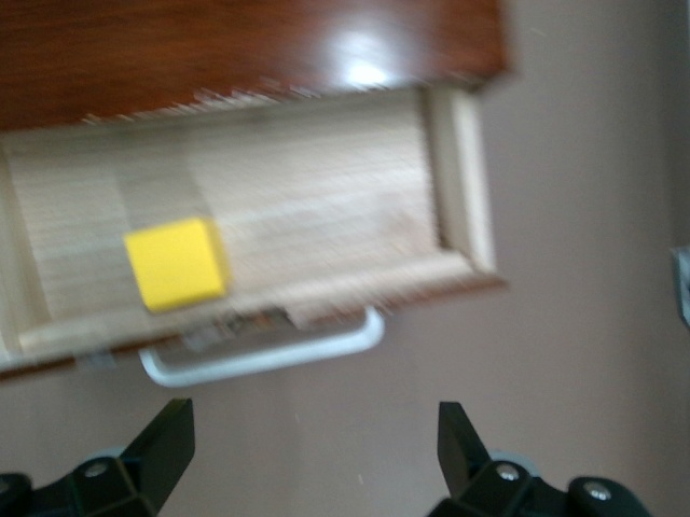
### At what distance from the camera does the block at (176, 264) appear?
Around 26.8 centimeters.

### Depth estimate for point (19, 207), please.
I'd say 29.0 centimeters.

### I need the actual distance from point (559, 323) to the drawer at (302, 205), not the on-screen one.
I get 35.1 centimeters.

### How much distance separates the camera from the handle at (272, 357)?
Approximately 29.3 centimeters.

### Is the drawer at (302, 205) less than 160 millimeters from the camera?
No

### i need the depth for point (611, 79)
48.0 centimeters from the camera.

